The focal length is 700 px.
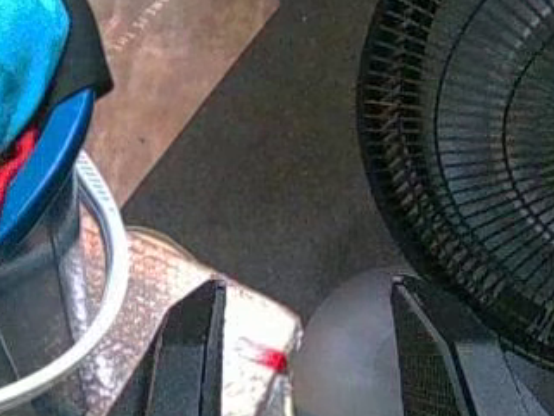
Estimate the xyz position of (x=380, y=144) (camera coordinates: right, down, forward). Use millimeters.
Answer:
(62, -38, 424)

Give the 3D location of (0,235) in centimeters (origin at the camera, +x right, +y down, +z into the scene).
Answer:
(-9.9, 1.0, 24.5)

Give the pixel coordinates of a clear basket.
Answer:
(59,321)

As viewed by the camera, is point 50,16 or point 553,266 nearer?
point 50,16

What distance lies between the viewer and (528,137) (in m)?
0.390

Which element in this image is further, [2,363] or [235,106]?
[235,106]

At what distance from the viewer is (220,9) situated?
3.436 feet

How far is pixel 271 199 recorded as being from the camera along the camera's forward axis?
0.883 metres

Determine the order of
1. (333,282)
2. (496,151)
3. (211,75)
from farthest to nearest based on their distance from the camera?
(211,75), (333,282), (496,151)

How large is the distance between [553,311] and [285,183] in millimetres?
500

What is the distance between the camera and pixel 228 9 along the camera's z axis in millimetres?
1049

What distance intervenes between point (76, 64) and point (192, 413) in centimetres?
25.1

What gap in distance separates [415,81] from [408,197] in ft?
0.237

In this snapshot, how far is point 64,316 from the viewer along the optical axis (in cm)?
37.2

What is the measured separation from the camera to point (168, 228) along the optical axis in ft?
2.798

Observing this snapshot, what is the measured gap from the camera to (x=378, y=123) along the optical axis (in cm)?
41.9

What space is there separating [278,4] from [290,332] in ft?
2.127

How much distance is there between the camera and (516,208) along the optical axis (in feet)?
1.355
